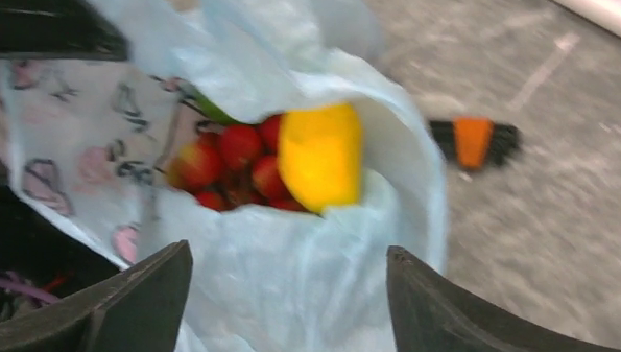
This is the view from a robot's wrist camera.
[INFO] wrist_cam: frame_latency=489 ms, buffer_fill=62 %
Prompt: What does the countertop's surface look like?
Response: Mottled grey

Prompt: What distance is the yellow fruit seen at (319, 156) from the camera at?
Response: 29.6 cm

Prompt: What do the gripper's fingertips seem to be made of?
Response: Dark rubber or plastic

Prompt: Give me the range from the camera to the spot at (617, 325).
Response: 32.4 cm

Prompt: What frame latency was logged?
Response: The logged frame latency was 489 ms.

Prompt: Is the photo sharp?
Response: No, the photo is rather blurry and soft in focus.

Prompt: camera distance: the spot at (373, 87) less than the spot at (488, 13)?
Response: yes

Prompt: which is deeper the spot at (387, 123) or the spot at (608, 294)
Response: the spot at (608, 294)

